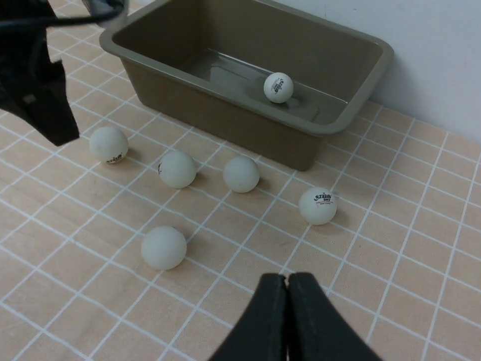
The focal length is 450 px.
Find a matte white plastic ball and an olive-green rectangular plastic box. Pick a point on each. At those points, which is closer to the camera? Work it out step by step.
Matte white plastic ball: at (164, 246), depth ≈ 40.1 cm
Olive-green rectangular plastic box: at (199, 48), depth ≈ 68.1 cm
Comparison: 40.1 < 68.1
Closer: matte white plastic ball
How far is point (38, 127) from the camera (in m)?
0.370
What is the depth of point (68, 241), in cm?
43.4
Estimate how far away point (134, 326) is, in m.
0.383
